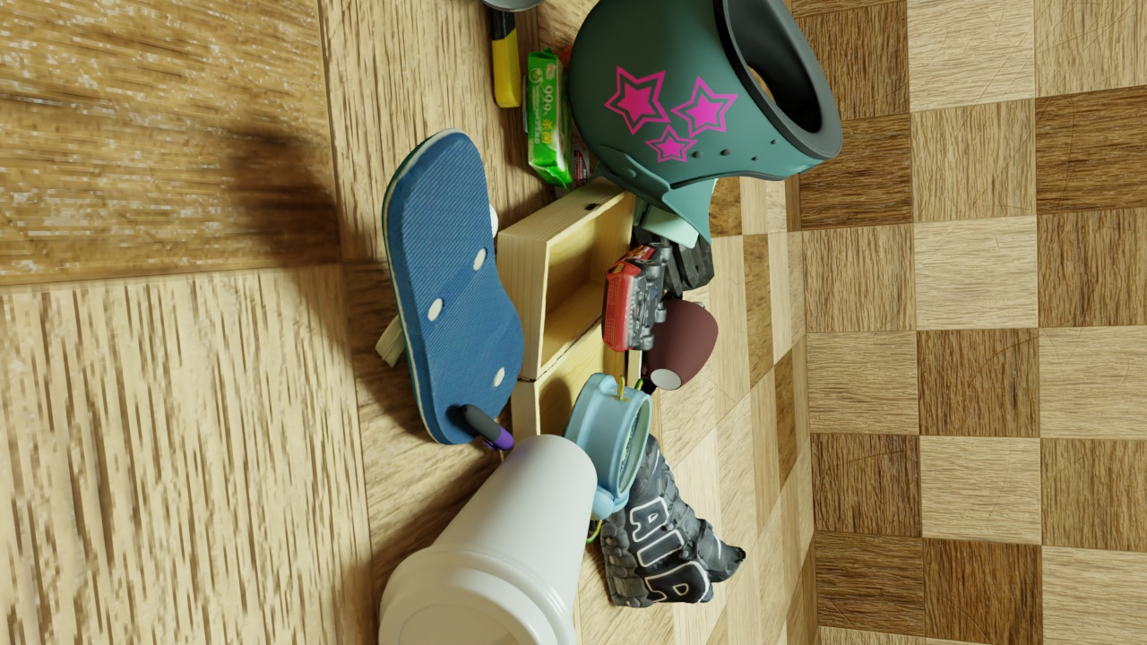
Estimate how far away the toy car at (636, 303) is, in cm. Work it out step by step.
Opposite edges: (640, 245), (629, 350)
Physical size parallel to the image plane ≈ 10.3 cm
Size in pixels = √((640 − 629)² + (350 − 245)²) = 106 px
Focal length ≈ 820 px
Depth = focal length × physical size ÷ size in pixels = 820 × 10.3 ÷ 106 = 79.7 cm
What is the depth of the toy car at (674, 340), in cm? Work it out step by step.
Opposite edges: (687, 300), (651, 393)
Physical size parallel to the image plane ≈ 13.4 cm
Size in pixels = √((687 − 651)² + (393 − 300)²) = 100 px
Depth = focal length × physical size ÷ size in pixels = 820 × 13.4 ÷ 100 = 109.9 cm
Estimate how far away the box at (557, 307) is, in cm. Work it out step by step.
Opposite edges: (562, 197), (562, 433)
Physical size parallel to the image plane ≈ 22.8 cm
Size in pixels = 433 − 197 = 236 px
Depth = focal length × physical size ÷ size in pixels = 820 × 22.8 ÷ 236 = 79.2 cm
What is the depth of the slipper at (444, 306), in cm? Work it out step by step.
Opposite edges: (408, 154), (476, 437)
Physical size parallel to the image plane ≈ 19.7 cm
Size in pixels = √((476 − 408)² + (437 − 154)²) = 291 px
Depth = focal length × physical size ÷ size in pixels = 820 × 19.7 ÷ 291 = 55.5 cm
